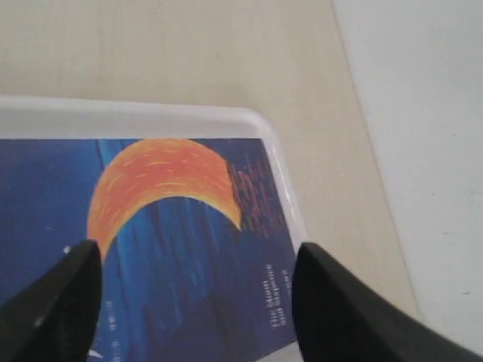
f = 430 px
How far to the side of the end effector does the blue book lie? Left 0.011 m
